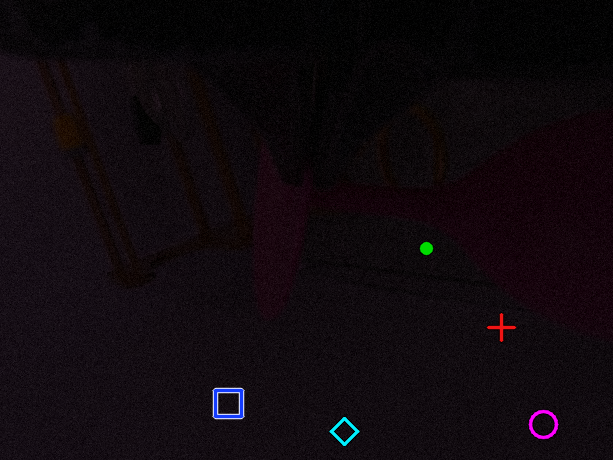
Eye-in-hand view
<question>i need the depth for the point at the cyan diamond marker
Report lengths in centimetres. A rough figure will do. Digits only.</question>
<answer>49</answer>
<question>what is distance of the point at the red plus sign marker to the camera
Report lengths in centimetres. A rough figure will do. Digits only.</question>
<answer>60</answer>
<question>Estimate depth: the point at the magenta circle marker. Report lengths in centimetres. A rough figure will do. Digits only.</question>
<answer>43</answer>
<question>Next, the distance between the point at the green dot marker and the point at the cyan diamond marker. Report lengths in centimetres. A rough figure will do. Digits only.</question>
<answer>28</answer>
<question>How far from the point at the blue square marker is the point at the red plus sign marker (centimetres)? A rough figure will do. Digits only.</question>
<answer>29</answer>
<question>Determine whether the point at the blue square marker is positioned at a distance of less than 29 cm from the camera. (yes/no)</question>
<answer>No</answer>
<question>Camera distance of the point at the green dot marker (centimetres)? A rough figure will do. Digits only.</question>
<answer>70</answer>
